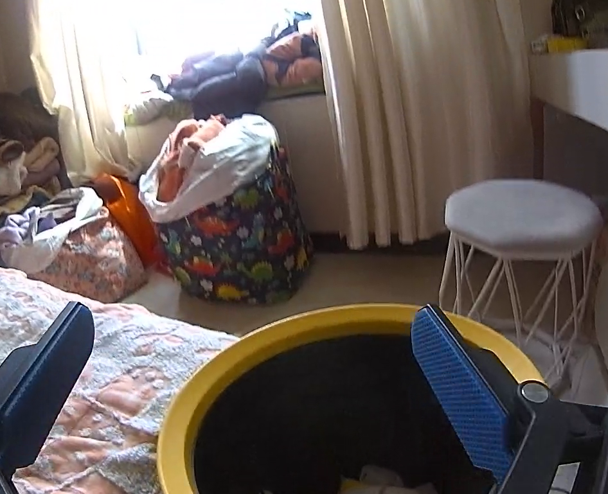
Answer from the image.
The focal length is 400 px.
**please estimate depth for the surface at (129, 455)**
25.2 centimeters.

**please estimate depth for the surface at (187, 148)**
116.0 centimeters.

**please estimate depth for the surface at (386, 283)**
136.4 centimeters.

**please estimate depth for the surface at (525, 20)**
97.8 centimeters.

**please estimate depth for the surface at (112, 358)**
36.5 centimeters.

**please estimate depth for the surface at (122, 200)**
155.0 centimeters.

